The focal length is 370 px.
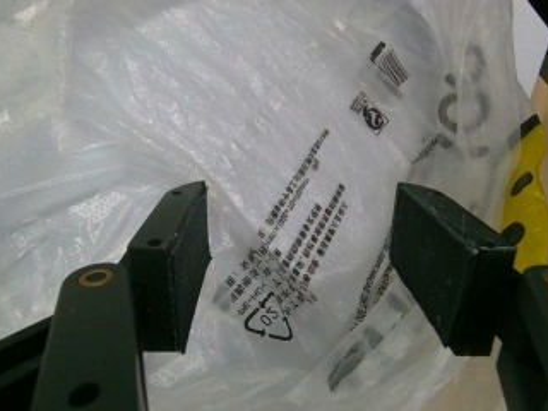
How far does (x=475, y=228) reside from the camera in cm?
7.9

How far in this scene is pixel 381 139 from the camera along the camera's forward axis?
19.6cm

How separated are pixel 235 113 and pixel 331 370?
0.352 ft

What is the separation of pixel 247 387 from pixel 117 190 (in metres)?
0.078

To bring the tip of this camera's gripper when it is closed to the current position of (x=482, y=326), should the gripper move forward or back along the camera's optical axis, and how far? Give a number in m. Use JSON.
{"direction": "back", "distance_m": 0.035}

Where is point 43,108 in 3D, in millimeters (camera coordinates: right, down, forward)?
(-74, -31, 116)

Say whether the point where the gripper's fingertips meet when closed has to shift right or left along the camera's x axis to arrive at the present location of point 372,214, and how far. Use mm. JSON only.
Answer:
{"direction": "right", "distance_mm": 40}

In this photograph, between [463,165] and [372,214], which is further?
[463,165]

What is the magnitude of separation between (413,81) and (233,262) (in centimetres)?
16.3

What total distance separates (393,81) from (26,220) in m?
0.191

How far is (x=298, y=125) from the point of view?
17.0 cm

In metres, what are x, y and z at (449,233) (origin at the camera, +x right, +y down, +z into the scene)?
(0.037, 0.006, 0.079)

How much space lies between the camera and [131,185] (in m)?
0.124

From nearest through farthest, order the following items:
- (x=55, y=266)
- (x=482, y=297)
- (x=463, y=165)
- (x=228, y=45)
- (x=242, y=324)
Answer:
(x=482, y=297)
(x=55, y=266)
(x=242, y=324)
(x=228, y=45)
(x=463, y=165)

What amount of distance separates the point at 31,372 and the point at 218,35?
14.5cm

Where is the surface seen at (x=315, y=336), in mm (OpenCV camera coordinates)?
(15, 49, 139)

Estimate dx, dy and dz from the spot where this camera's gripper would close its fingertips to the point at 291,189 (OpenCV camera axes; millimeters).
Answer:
(1, -9, 46)

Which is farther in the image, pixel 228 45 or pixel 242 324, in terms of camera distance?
pixel 228 45

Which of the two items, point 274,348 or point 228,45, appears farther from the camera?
point 228,45

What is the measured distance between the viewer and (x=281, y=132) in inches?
6.44

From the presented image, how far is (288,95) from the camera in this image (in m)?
0.172

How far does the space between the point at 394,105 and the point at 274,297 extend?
0.133 metres

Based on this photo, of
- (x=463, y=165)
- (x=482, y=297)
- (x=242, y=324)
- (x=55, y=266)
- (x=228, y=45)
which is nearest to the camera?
(x=482, y=297)

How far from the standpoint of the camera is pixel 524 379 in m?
0.066

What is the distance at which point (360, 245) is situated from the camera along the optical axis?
168 millimetres

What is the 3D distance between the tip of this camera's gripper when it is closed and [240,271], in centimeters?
3.5

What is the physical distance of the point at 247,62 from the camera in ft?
0.542
